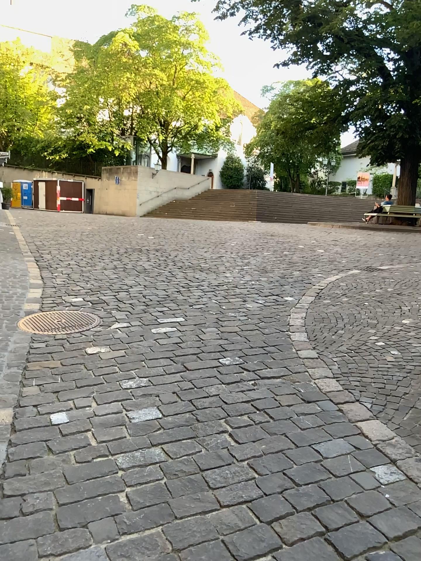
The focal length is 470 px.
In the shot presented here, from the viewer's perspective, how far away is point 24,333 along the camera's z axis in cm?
395

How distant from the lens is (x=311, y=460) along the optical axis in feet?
7.79

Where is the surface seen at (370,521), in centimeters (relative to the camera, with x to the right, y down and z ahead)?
(68, 104, 197)

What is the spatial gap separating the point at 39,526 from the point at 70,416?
85cm

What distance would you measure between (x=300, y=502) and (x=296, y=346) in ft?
6.75

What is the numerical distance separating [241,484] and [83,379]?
1432 mm

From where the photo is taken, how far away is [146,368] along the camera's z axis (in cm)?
340

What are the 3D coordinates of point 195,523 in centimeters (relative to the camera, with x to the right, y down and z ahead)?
(-6, 100, 187)

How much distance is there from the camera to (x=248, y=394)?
3082mm

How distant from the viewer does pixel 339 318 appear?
483cm

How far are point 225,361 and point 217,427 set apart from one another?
1013 mm

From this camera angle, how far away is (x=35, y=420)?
2.56 metres

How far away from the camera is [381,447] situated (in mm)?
2529

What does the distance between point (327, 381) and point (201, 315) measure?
1.75 m

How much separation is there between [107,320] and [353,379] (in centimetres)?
231

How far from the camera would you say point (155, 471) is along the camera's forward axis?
2195 millimetres

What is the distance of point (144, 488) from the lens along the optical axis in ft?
6.77

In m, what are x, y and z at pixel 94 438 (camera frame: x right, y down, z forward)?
(-0.60, 0.85, 2.43)
